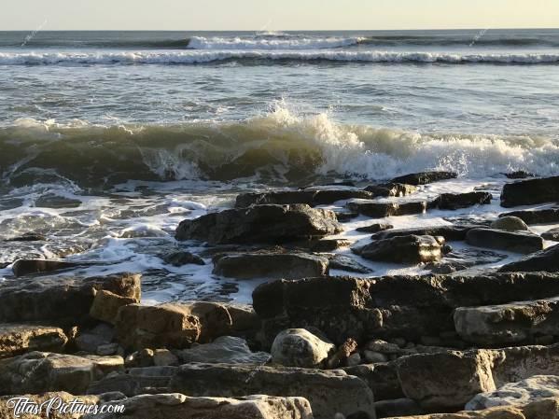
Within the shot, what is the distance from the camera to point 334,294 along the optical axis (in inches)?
173

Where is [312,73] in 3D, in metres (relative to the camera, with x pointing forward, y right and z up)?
(24.11, 1.09, 4.54)

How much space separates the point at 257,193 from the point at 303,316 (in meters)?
4.06

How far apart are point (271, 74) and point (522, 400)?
21.1m

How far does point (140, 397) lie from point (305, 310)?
5.33ft

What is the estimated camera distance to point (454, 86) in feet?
64.7

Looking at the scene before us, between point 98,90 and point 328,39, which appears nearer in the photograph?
point 98,90

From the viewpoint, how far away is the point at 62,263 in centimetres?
623

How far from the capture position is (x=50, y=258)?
6553mm

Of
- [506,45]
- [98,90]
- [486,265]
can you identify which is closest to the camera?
[486,265]

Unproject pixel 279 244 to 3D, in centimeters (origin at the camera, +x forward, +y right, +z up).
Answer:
(682, 0, -33)

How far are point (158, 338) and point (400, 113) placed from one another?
36.5 ft

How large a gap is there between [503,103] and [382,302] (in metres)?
13.0

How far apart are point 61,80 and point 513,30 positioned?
66.3 m

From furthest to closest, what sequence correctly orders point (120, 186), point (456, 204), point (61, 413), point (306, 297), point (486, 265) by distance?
point (120, 186) > point (456, 204) > point (486, 265) > point (306, 297) > point (61, 413)

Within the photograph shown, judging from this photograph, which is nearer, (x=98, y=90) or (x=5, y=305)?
(x=5, y=305)

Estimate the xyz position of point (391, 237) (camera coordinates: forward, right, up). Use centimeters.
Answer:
(663, 103, -26)

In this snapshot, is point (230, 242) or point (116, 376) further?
point (230, 242)

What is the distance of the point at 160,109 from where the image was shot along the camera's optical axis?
14.8m

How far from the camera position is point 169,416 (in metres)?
2.85

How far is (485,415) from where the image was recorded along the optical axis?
115 inches

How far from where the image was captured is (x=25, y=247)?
22.7 feet

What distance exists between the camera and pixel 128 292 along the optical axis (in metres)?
5.05
